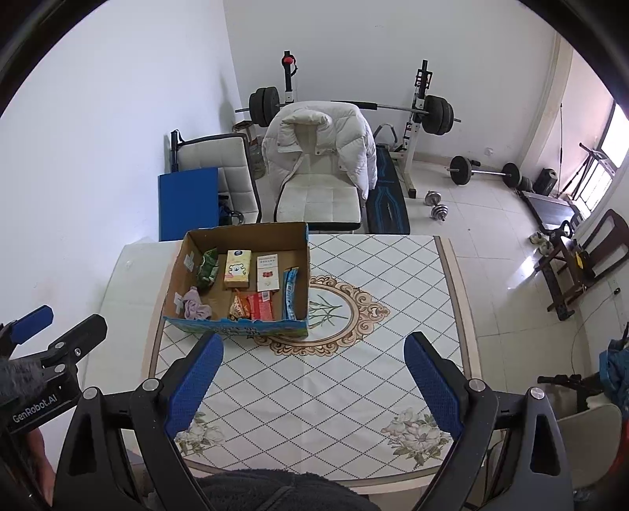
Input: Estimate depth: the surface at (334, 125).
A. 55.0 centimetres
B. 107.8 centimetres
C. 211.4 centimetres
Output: B
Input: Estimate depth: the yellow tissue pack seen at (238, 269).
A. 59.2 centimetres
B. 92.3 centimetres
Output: A
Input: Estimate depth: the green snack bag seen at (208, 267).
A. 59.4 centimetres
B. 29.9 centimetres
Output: A
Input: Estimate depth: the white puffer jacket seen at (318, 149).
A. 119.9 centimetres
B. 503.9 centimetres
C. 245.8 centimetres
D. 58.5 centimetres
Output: A
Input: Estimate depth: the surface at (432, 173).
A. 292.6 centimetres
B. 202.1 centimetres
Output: B
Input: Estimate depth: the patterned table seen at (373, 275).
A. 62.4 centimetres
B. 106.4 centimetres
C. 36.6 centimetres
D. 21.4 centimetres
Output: A
